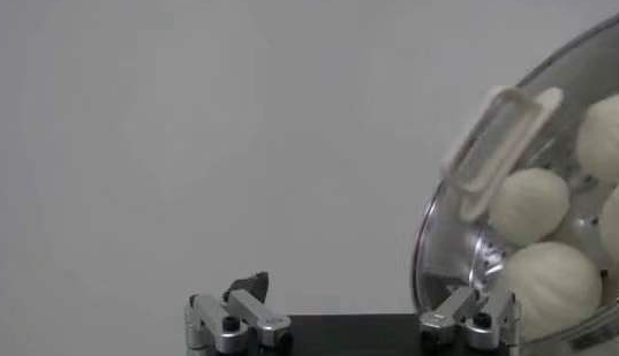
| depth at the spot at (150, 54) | 23 in |
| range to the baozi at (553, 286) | 10 in |
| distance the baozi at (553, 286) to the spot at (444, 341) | 6 in |
